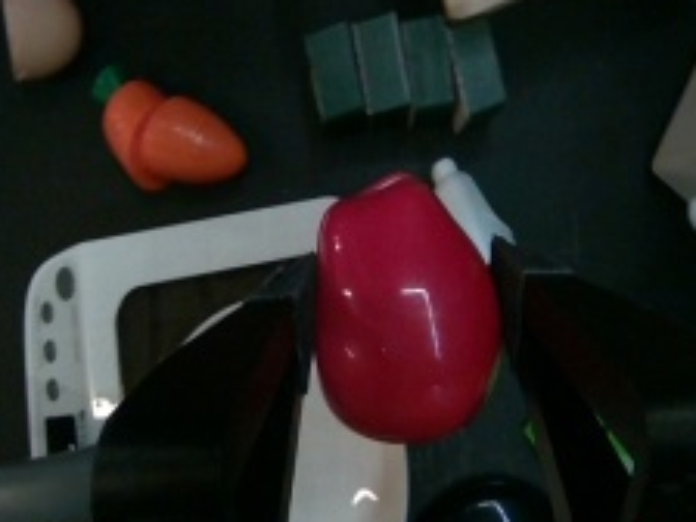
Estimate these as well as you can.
| the carrot @ (160, 141) length estimate (mm) | 70 |
| sensor-to-carrot @ (160, 141) distance (mm) | 248 |
